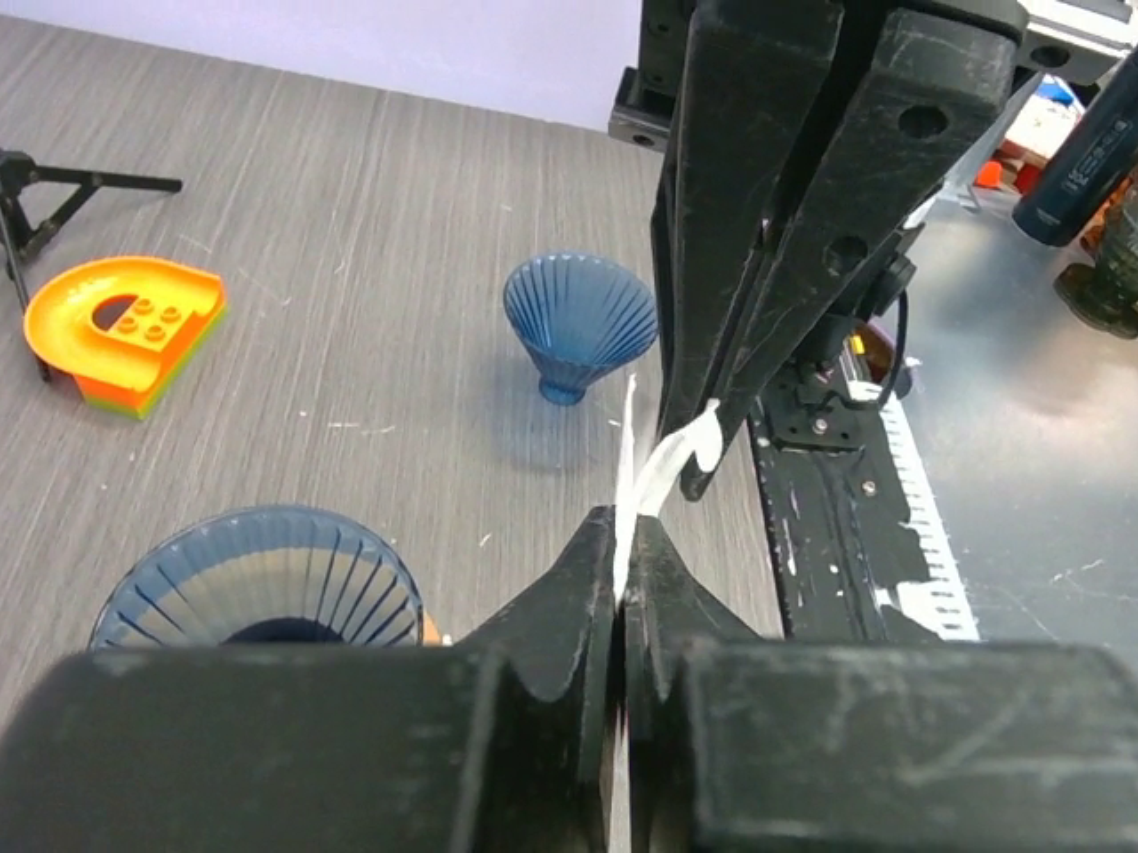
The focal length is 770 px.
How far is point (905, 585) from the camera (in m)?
0.492
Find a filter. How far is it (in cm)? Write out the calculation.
Location: (578, 302)
Endpoints: (556, 254), (609, 371)
Size in pixels = √((609 - 556)² + (371 - 254)²) = 128 px
Real size ≈ 8.1 cm
Distance from the camera = focal length × real size / size in pixels = 770 × 8.1 / 128 = 48.7 cm
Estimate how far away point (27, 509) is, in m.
0.389
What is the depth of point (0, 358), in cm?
43.6
